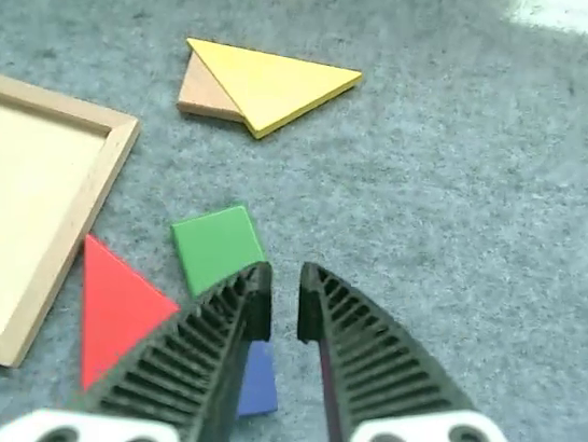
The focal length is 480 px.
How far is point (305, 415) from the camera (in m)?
0.200
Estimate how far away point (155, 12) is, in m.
0.274
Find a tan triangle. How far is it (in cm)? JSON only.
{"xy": [203, 97], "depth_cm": 24.3}
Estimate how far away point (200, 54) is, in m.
0.254
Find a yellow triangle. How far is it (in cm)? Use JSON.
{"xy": [273, 88], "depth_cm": 25.0}
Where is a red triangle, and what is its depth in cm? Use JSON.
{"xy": [124, 306], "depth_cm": 19.9}
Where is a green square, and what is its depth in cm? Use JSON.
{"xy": [218, 243], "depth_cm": 21.4}
